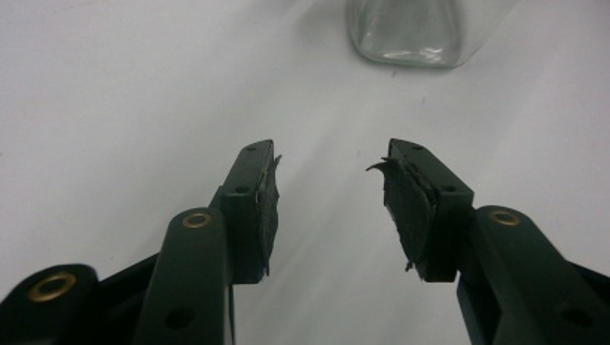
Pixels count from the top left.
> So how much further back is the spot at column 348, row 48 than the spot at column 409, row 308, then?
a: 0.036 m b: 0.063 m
a
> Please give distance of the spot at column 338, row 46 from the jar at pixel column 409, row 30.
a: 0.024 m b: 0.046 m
b
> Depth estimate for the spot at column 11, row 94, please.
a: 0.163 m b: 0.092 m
a
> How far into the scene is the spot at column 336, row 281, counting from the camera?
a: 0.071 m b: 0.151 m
b
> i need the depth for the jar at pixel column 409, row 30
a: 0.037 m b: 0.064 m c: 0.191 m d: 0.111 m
c
